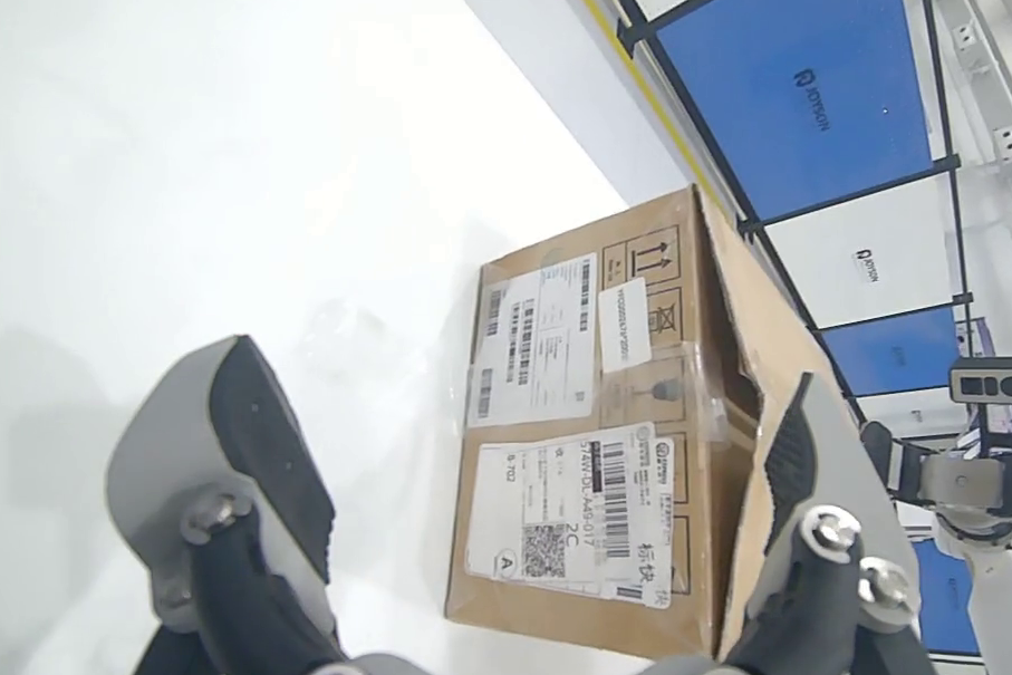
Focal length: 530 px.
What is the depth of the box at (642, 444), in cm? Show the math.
Actual span ≈ 23.3 cm
Edges: (617, 650), (674, 194)
Apparent span = √((674 − 617)² + (650 − 194)²) = 460 px
Depth = focal length × actual span ÷ apparent span = 530 × 23.3 ÷ 460 = 26.8 cm
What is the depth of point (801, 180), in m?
3.038
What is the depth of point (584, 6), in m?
2.167
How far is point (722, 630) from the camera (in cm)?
22.0
